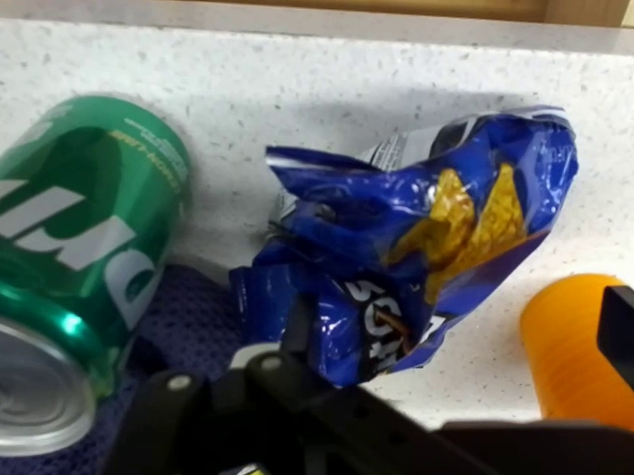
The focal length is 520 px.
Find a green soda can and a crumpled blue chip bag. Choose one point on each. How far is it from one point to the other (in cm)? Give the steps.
Green soda can: pixel (58, 214), depth ~ 13.2 cm
Crumpled blue chip bag: pixel (401, 227), depth ~ 16.1 cm
Difference across the image ~ 8.9 cm
Depth difference = 16.1 - 13.2 = 2.9 cm
Total distance = sqrt(difference across the image**2 + depth difference**2) = sqrt(8.9**2 + 2.9**2) = 9.4 cm
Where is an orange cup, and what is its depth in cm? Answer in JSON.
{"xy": [565, 327], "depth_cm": 23.6}
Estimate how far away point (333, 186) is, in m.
0.156
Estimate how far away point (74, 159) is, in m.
0.149
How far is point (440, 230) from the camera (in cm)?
16.2
